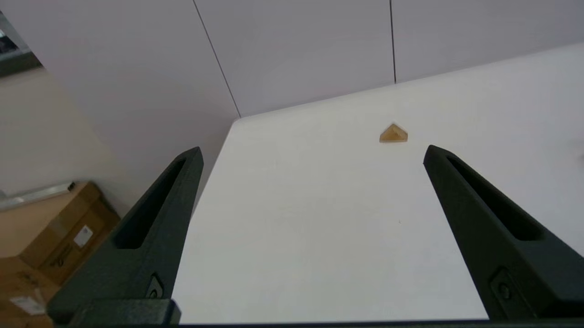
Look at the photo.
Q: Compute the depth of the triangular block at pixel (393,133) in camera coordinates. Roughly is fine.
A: 52cm
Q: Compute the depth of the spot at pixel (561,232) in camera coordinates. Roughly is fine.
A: 31cm
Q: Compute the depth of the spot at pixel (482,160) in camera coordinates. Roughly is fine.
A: 43cm
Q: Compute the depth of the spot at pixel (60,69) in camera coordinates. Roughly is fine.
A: 71cm
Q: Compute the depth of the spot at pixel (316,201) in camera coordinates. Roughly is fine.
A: 45cm
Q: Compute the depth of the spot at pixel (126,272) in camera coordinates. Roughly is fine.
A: 7cm
